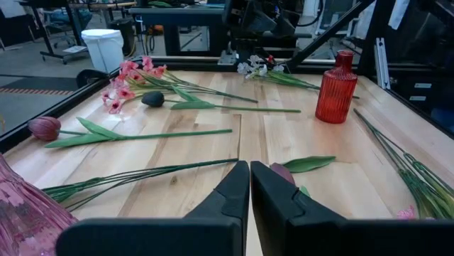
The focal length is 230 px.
**Would a small move of the gripper to the camera's left take it farther from the green leaf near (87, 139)?
1: no 2: yes**
1

**Would the green leaf be on the left or right hand side of a person looking over the camera's shoulder?
1: right 2: left**
2

**Hand placement for shoving the red vase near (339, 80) toward the gripper: right or left side of it, from the camera's view?
1: right 2: left**
1

**In a horizontally flipped print of this photo, which half, left or right, should you tell a friend to check for the red vase?
1: right 2: left**
2

